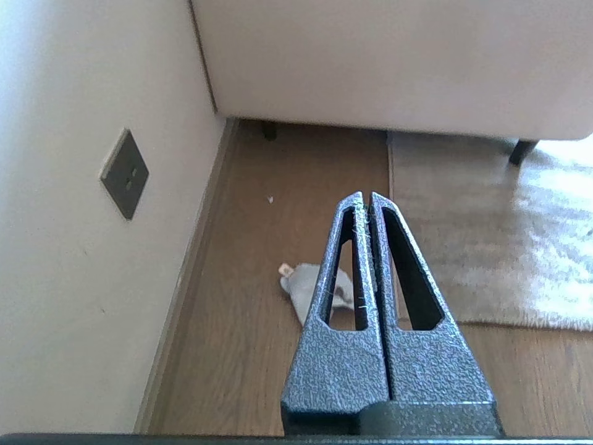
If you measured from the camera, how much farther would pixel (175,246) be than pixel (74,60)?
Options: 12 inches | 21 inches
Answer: 12 inches
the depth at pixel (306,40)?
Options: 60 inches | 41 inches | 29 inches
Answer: 29 inches
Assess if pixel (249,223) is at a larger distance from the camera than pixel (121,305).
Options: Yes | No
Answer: Yes
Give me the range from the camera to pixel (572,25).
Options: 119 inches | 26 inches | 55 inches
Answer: 26 inches
